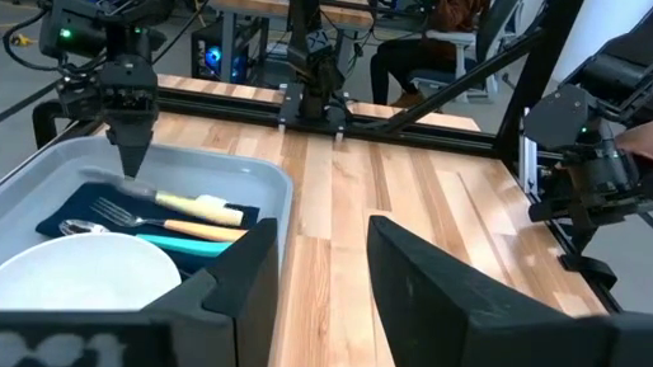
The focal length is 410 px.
What direction, left or right, puts the gripper in line with the cream handle @ column 201, row 208? Answer in a sentence.
The side of the gripper that the cream handle @ column 201, row 208 is on is the left.
How much further along its pointing direction must the tool tip go to reach the level of the cream handle @ column 201, row 208? Answer in a sentence.
In the gripper's forward direction, the gap from the tips to the cream handle @ column 201, row 208 measures 36.5 cm.
